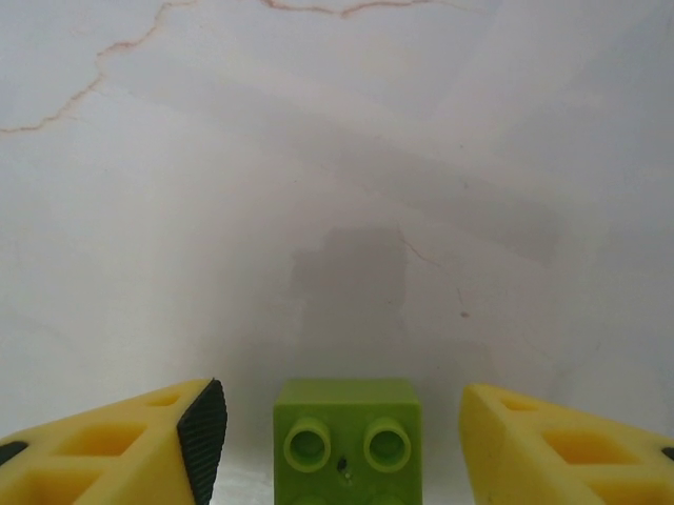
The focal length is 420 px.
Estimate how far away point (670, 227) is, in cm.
10.4
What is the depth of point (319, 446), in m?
0.086
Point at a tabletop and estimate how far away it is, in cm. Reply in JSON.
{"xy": [126, 53], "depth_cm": 11.0}
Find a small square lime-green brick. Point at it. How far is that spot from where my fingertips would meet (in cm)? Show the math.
Where the fingertips would meet: pixel (341, 400), depth ≈ 9.4 cm
Small square lime-green brick: pixel (344, 437), depth ≈ 8.5 cm
Forward = object depth - fingertip depth = 8.5 - 9.4 = -0.9 cm
Right of the fingertips ≈ 0.1 cm
Down from the fingertips ≈ 0.5 cm
Total distance = √(forward² + right² + down²) = √((-0.9)² + 0.1² + 0.5²) = 1.0 cm
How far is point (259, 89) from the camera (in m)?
0.109
